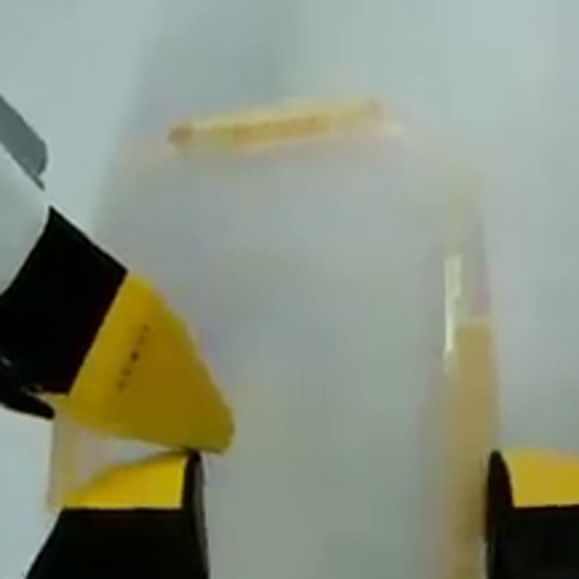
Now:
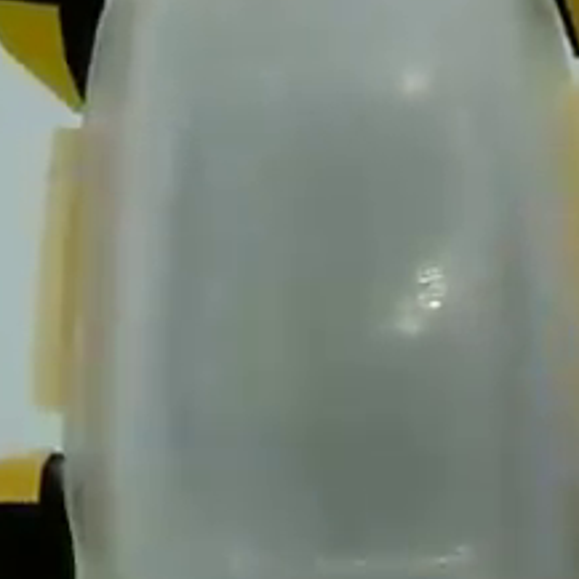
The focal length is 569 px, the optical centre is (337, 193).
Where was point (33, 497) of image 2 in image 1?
on the gripper
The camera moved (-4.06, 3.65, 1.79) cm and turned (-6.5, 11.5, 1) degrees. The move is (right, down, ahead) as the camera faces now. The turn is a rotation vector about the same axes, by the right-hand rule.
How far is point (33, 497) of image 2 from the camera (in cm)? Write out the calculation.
In image 1: it moves with the camera, so can't triangulate
Estimated depth ≈ 7.5 cm
